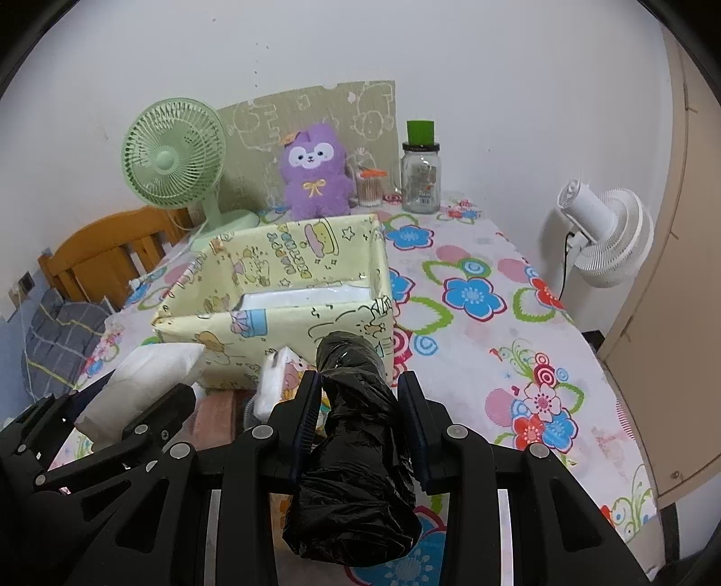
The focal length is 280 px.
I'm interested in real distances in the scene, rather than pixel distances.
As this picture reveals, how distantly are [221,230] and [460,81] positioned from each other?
631 millimetres

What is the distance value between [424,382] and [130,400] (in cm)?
22.4

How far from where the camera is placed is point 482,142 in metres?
0.532

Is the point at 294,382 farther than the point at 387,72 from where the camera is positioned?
No

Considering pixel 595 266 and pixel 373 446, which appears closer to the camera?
pixel 373 446

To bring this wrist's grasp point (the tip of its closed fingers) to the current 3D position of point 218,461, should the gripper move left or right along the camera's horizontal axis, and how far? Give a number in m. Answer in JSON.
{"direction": "left", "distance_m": 0.043}

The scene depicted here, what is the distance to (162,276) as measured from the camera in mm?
449

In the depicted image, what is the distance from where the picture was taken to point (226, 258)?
12.03 inches

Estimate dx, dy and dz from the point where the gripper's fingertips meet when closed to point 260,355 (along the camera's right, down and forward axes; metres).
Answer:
(-0.076, -0.001, 0.071)

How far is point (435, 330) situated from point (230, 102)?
25.32 inches

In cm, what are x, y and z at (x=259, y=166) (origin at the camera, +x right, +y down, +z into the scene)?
(-23.5, -33.8, 57.0)

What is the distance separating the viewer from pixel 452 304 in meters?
0.315

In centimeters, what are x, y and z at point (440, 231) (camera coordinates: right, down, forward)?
(14.4, -13.3, 45.6)

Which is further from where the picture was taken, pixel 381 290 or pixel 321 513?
pixel 381 290

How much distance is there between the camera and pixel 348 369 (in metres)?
0.115

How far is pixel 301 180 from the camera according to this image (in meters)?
0.490

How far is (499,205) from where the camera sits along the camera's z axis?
2.092 feet

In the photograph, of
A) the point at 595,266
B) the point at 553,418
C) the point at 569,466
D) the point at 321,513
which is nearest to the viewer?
the point at 321,513

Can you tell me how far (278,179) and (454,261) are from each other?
46.0cm

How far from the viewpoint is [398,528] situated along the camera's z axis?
63mm

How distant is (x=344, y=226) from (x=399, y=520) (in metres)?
0.273

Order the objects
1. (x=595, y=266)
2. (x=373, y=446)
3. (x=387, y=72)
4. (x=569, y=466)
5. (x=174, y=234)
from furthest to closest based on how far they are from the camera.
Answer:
(x=174, y=234), (x=595, y=266), (x=387, y=72), (x=569, y=466), (x=373, y=446)

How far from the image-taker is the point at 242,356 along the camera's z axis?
201mm

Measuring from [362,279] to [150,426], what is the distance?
27.2 cm

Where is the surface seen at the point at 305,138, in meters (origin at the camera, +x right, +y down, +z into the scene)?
(-0.111, -0.360, 0.500)

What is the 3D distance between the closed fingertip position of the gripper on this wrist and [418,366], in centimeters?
13.7

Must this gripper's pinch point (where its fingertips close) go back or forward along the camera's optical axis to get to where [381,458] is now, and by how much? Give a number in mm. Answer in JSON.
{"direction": "back", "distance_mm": 46}
